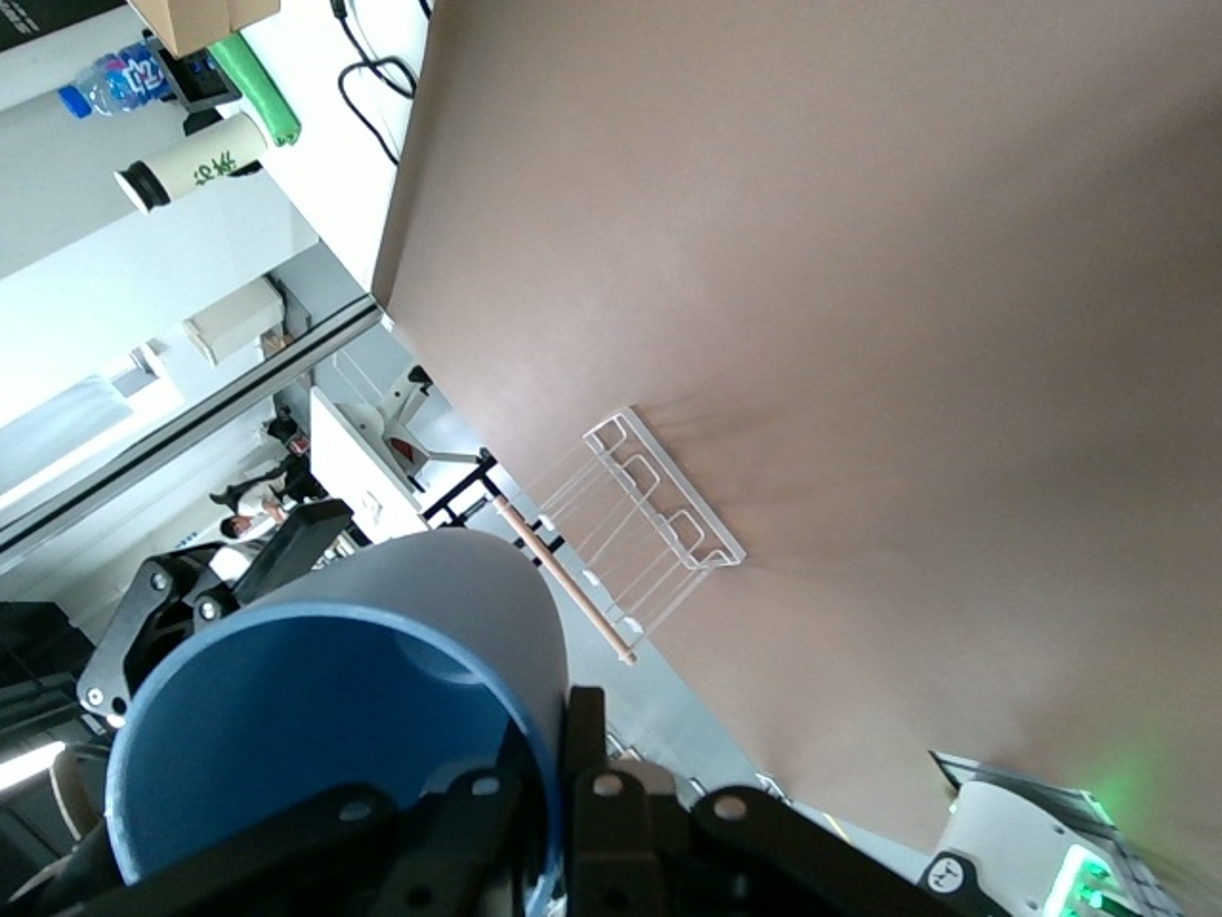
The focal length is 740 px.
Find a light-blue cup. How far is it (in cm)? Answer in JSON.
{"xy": [384, 669], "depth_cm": 21.9}
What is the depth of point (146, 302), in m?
2.828
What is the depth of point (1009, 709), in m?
0.691
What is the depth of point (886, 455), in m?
0.590
